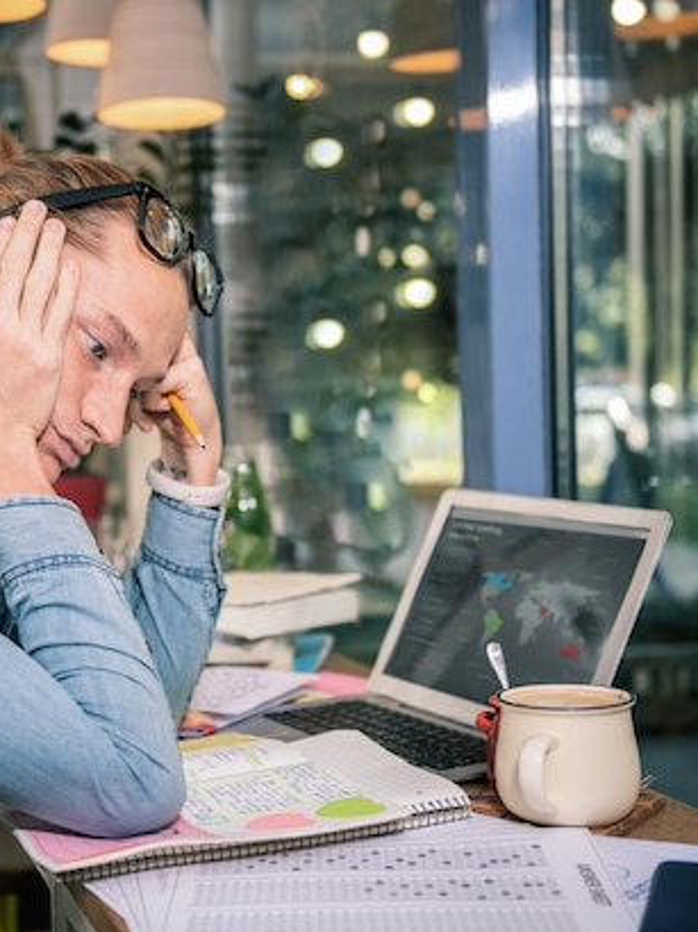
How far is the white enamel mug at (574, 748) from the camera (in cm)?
126.8
